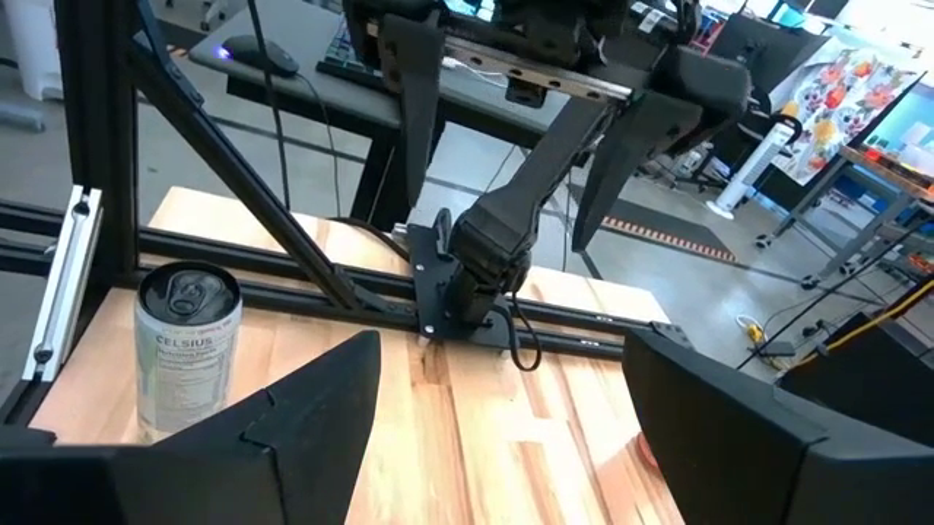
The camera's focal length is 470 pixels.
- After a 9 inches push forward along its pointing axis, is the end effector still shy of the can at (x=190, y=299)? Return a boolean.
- False
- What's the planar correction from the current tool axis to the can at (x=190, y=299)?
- Left: 17.1 centimeters and down: 6.0 centimeters.
